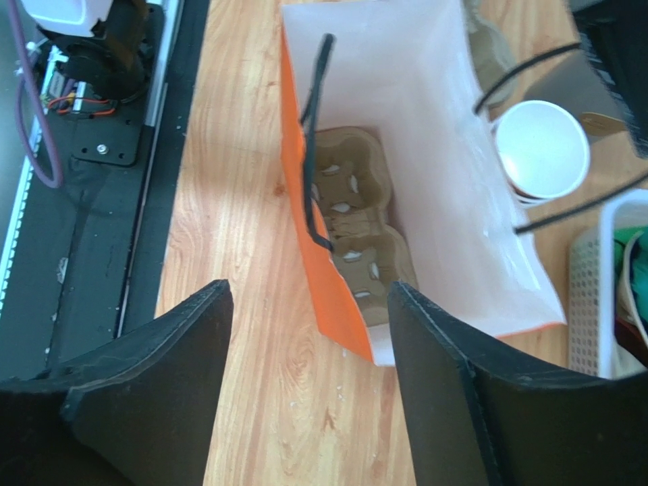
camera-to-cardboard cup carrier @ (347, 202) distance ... 51.4 cm
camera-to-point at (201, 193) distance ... 49.4 cm
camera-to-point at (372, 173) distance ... 49.8 cm
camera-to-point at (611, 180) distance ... 56.3 cm
